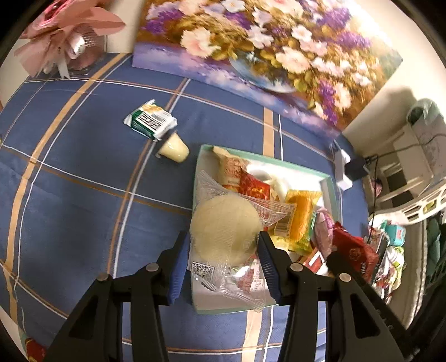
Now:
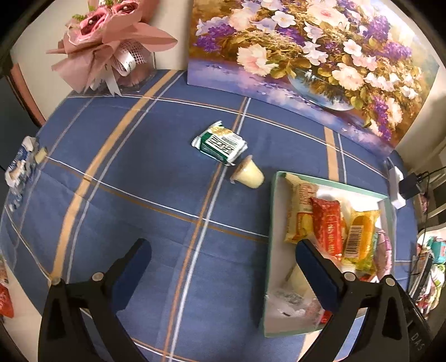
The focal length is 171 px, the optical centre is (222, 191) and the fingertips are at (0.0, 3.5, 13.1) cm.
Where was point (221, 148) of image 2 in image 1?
[150, 124]
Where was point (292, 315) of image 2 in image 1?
[224, 292]
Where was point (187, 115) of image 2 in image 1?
[126, 95]
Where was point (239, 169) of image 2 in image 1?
[165, 144]
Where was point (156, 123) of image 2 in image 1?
[97, 104]
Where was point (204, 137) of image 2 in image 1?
[135, 114]
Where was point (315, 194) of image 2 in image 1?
[244, 168]
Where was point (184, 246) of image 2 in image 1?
[112, 220]
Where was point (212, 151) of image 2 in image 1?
[141, 128]
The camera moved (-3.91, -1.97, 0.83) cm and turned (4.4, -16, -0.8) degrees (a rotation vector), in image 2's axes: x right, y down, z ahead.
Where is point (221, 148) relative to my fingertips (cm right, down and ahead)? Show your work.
Match in image 1: (150, 124)
Lens distortion: too large to triangulate
Depth ≈ 25.2 cm
Right of the camera ≈ 0.0 cm
Down from the camera ≈ -6.4 cm
Offset = (right, down, depth) - fingertips = (0.0, -6.4, 25.2) - (0.0, 3.5, 13.1) = (0.0, -9.9, 12.1) cm
Would the fingertips close on that exact spot? no
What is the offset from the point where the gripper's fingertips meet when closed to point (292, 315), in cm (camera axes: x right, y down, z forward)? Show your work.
Match in image 1: (224, 292)
Lens distortion: too large to triangulate
Depth ≈ 18.2 cm
Right of the camera ≈ 10.1 cm
Down from the camera ≈ 17.9 cm
Offset = (right, down, depth) - fingertips = (10.1, 17.9, 18.2) - (0.0, 3.5, 13.1) = (10.1, 14.4, 5.1) cm
Would the fingertips close on that exact spot? no
